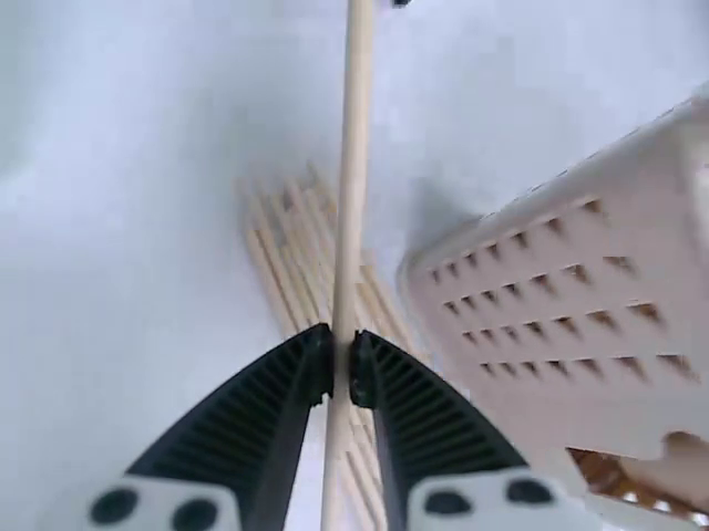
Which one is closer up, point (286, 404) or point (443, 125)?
Point (286, 404) is closest.
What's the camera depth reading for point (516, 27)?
29.5 cm or so.
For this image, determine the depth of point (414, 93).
26.5 cm, roughly.
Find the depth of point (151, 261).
Its depth is about 21.2 cm.
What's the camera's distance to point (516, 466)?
Its depth is about 8.5 cm.
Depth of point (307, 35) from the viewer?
Roughly 25.0 cm.
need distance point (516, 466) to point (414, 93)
~22.0 cm
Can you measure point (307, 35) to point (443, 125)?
They're about 8.3 cm apart.
